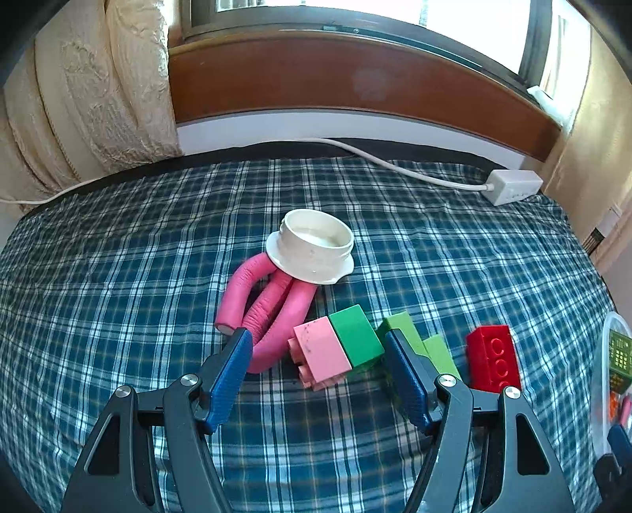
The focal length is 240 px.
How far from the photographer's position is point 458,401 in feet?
0.198

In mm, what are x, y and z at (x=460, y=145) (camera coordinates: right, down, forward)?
(249, -211, 328)

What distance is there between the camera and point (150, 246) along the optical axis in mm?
184

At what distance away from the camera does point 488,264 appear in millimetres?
194

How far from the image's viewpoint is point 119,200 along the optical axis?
0.744 ft

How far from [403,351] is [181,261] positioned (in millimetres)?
173

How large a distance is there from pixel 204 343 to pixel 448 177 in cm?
33.7

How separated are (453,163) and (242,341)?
1.169ft

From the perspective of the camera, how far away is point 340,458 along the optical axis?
4.04 inches

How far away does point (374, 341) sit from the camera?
0.385 ft

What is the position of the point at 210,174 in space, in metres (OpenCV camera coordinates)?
(-0.125, -0.109, 0.252)

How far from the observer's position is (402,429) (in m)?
0.113

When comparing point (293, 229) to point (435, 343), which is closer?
point (435, 343)

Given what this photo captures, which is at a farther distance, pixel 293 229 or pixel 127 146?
pixel 127 146

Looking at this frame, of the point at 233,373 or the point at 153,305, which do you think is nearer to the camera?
the point at 233,373

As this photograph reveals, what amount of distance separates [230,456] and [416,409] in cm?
10.3

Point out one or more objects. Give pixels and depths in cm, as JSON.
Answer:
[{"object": "light green brick", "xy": [418, 343], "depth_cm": 11.8}, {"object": "pink bent tube", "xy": [268, 311], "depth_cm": 14.1}, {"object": "white cap", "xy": [312, 246], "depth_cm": 14.7}, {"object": "red brick", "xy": [491, 357], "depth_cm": 12.0}]

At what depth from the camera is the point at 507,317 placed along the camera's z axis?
160 millimetres
